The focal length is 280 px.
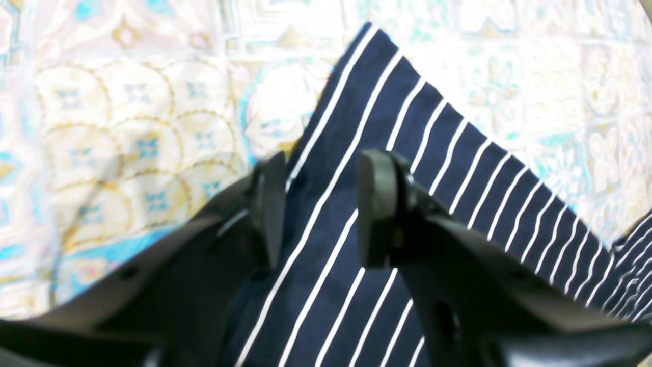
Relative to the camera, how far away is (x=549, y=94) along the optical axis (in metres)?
0.273

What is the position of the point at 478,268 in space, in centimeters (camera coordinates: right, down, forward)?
(3.3, 1.8, 6.2)

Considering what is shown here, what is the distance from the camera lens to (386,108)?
0.201m

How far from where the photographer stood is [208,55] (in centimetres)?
15.4

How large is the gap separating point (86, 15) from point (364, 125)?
0.161m

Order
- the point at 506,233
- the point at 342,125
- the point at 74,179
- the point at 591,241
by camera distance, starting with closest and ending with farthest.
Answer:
the point at 74,179, the point at 342,125, the point at 506,233, the point at 591,241

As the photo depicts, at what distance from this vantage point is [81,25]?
0.133m

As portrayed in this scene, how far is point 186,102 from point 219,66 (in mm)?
28

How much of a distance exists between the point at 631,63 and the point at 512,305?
0.482 metres

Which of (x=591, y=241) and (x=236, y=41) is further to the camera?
(x=591, y=241)

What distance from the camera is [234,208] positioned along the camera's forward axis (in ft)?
0.278

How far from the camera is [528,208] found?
26.4 cm

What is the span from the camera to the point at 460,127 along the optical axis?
8.96 inches

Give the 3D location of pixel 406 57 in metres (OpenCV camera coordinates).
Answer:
(0.056, -0.096, 0.207)

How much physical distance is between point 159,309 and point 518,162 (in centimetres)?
29.3

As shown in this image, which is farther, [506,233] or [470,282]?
[506,233]

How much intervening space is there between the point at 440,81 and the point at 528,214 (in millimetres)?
157

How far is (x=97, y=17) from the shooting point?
0.135m

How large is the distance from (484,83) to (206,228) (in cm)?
25.2

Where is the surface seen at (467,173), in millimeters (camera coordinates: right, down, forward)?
(113, -11, 231)

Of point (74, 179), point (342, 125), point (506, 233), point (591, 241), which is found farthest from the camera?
point (591, 241)

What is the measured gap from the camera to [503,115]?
24.7 centimetres

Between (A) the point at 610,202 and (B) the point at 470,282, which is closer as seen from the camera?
(B) the point at 470,282
